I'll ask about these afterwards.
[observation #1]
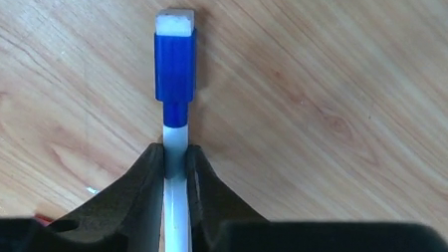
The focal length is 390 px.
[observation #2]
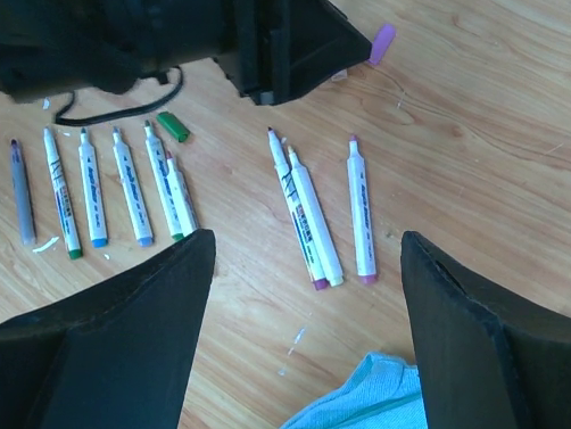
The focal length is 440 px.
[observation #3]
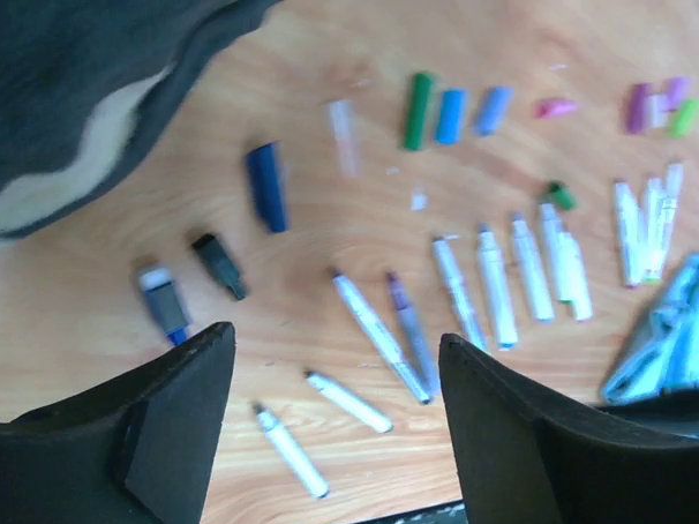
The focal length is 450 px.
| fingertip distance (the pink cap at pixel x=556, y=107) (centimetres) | 27.6 |
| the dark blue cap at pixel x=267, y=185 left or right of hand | left |
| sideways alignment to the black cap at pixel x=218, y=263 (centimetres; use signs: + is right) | -5.4 |
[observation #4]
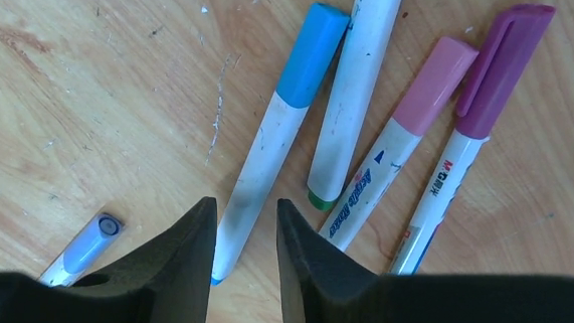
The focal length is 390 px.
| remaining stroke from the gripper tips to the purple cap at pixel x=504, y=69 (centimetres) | 1.3 |
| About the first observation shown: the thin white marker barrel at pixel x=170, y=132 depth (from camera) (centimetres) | 13.8 |
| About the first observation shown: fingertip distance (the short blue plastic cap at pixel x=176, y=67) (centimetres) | 4.0 |
